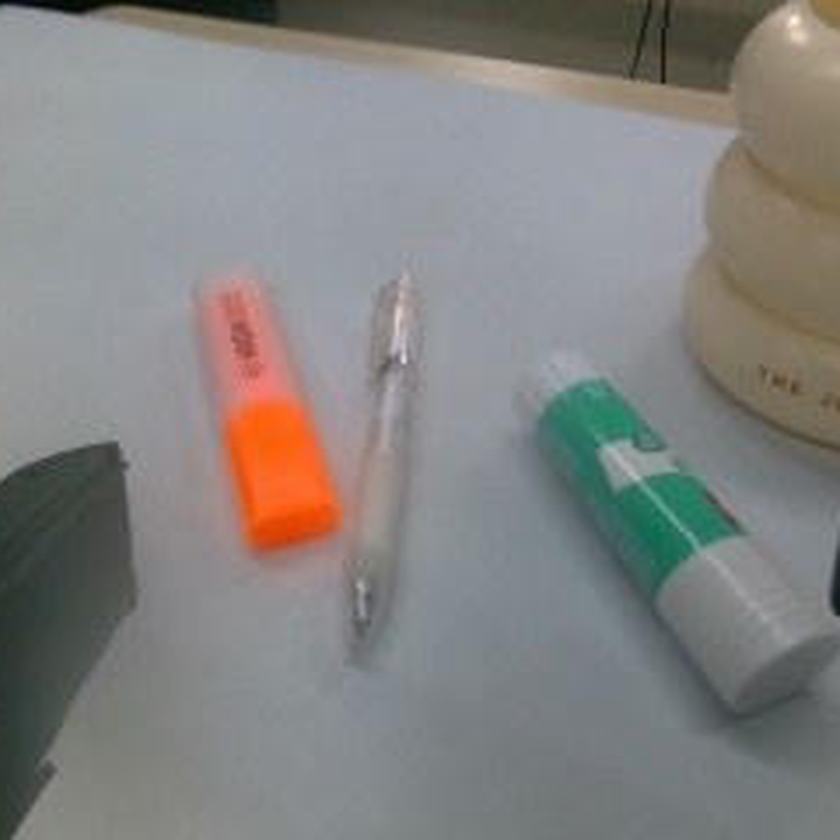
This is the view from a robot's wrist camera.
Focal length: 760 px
To pick up the orange highlighter located at (281, 474), how wide is it across? -> 22 millimeters
